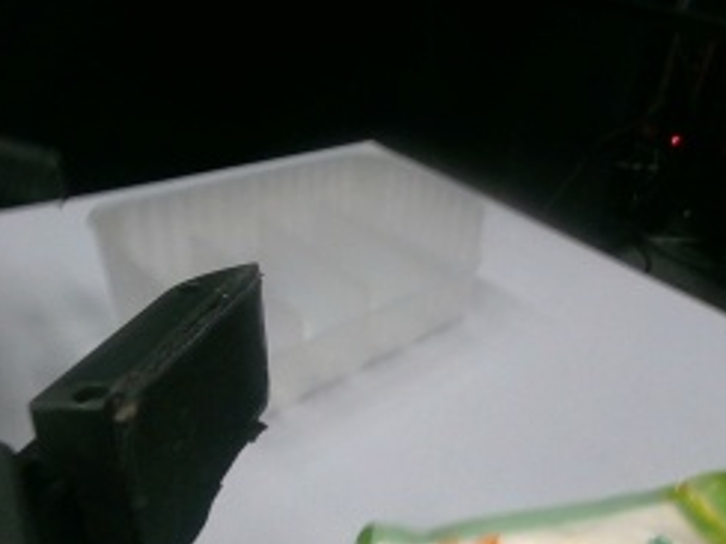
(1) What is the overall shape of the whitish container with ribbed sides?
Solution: Rectangular
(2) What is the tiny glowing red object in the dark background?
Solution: A small light
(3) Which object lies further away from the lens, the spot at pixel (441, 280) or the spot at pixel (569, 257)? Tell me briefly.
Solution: The spot at pixel (569, 257) lies farther out.
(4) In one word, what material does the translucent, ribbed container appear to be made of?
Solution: Plastic
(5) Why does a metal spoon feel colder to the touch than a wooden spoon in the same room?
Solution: Metal conducts heat away from the hand more quickly than wood does.
